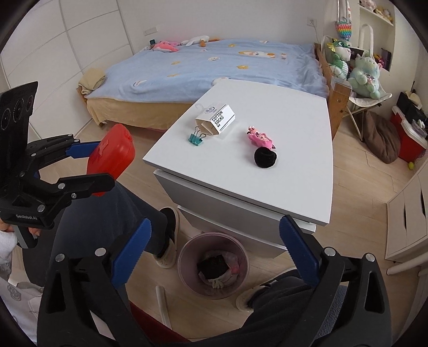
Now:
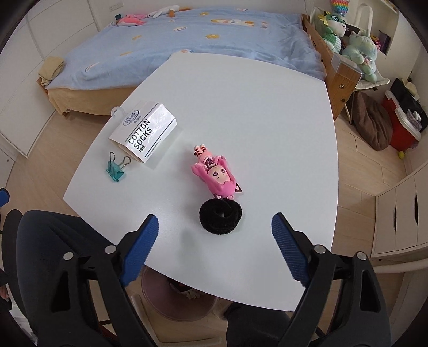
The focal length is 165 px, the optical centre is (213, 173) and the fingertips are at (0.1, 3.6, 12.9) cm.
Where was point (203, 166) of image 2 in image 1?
[254, 135]
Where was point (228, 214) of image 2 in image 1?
[269, 154]
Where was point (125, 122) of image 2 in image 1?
[206, 111]
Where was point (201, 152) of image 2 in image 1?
[252, 129]
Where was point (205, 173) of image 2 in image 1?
[256, 137]
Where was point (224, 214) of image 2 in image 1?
[268, 154]
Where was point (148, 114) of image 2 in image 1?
[221, 108]
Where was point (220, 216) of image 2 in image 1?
[265, 155]
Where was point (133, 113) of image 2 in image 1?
[210, 108]
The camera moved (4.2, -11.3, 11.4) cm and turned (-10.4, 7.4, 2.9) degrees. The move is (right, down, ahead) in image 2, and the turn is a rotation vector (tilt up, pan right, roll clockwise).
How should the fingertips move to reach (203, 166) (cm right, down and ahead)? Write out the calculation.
Match in image 1: (254, 135)
Lens distortion: small
With the camera's turn undone = (254, 135) rotated by (10.4, -7.4, -2.9) degrees = (231, 101)
Shift in y = 101 - 166 = -65 px
Pixels from centre = 101 - 173 = -72 px
Depth = (focal length · move down - pixels from centre · move ahead) / shift = (165 · (-11.3) - (-72) · 11.4) / (-65) = (-1864.5 - (-820.8)) / (-65) = -1043.7 / (-65) = 16.1 cm
Right of the camera = (x - centre x) · depth / focal length = (203 - 213) · 16.1 / 165 = -1.0 cm
Down from the camera = (y - centre y) · depth / focal length = (166 - 173) · 16.1 / 165 = -0.7 cm
From the fingertips = (right, down, depth) - fingertips = (-1.0, -0.7, 16.1) - (0.1, 3.6, 12.9) = (-1.1, -4.3, 3.2) cm
Is that point where the fingertips would close? no
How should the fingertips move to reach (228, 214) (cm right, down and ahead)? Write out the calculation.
Match in image 1: (269, 154)
Lens distortion: small
With the camera's turn undone = (269, 154) rotated by (10.4, -7.4, -2.9) degrees = (246, 122)
Shift in y = 122 - 214 = -92 px
Pixels from centre = 122 - 173 = -51 px
Depth = (focal length · move down - pixels from centre · move ahead) / shift = (165 · (-11.3) - (-51) · 11.4) / (-92) = (-1864.5 - (-581.4)) / (-92) = -1283.1 / (-92) = 13.9 cm
Right of the camera ≈ 1.2 cm
Down from the camera ≈ 3.6 cm
From the fingertips = (right, down, depth) - fingertips = (1.2, 3.6, 13.9) - (0.1, 3.6, 12.9) = (1.1, 0.0, 1.0) cm
Is that point where the fingertips would close? maybe
